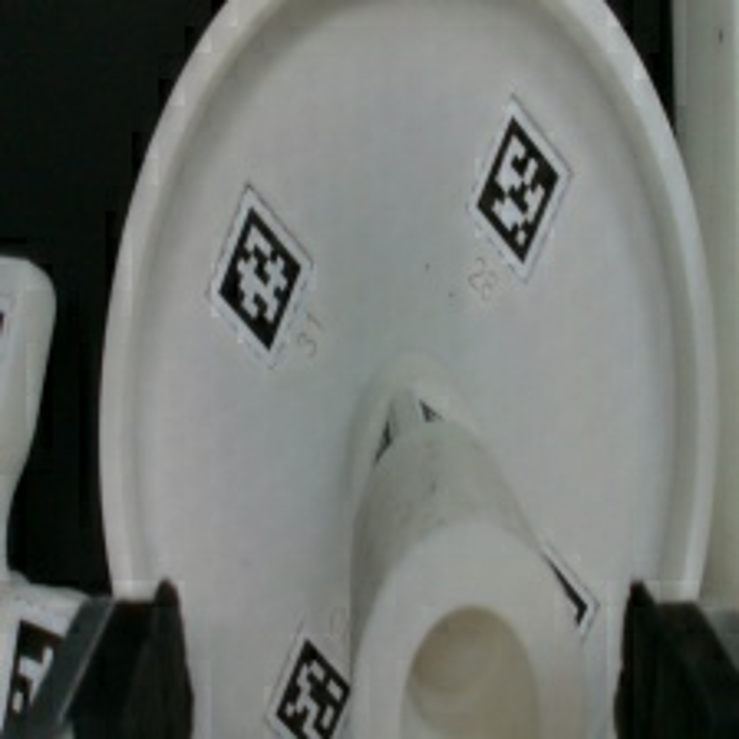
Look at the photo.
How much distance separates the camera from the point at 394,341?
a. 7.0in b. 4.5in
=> a
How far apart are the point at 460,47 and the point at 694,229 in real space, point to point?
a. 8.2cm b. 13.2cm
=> a
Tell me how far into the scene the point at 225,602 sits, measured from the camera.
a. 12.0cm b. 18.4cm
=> b
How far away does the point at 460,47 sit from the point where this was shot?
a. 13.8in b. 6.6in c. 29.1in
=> b
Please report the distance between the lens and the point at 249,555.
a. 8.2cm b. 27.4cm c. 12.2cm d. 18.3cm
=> d
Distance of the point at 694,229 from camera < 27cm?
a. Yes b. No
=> a
